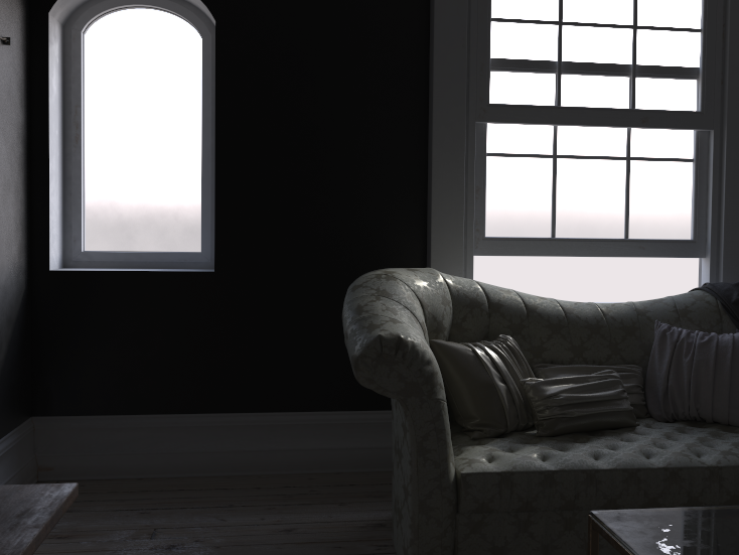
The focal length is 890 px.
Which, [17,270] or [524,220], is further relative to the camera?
[524,220]

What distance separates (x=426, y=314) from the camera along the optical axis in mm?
3887

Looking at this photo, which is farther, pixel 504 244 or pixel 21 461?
pixel 504 244

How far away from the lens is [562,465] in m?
3.34

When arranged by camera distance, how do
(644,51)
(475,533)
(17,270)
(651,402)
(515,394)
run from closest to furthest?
1. (475,533)
2. (515,394)
3. (651,402)
4. (17,270)
5. (644,51)

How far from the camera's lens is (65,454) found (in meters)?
4.72

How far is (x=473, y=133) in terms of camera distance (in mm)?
4757

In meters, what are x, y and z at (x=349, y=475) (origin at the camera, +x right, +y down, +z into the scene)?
(-0.10, 1.06, 4.79)

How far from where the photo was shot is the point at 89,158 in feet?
16.4

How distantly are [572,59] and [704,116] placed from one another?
32.1 inches

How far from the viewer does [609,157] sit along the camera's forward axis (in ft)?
16.1

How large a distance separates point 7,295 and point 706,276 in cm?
367

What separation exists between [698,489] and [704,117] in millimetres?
2373

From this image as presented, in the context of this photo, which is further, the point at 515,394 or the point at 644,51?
the point at 644,51

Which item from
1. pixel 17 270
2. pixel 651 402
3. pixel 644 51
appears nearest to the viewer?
pixel 651 402

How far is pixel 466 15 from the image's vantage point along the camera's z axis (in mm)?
4694

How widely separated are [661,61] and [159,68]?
279 centimetres

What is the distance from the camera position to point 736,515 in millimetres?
2306

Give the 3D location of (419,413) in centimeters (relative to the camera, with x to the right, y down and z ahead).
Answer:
(18, 49, 323)

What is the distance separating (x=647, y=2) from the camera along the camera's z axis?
15.9 feet

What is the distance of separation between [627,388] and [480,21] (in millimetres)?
2081

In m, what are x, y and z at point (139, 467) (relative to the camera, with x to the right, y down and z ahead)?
(-1.19, 0.99, 4.74)

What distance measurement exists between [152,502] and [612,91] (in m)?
3.21
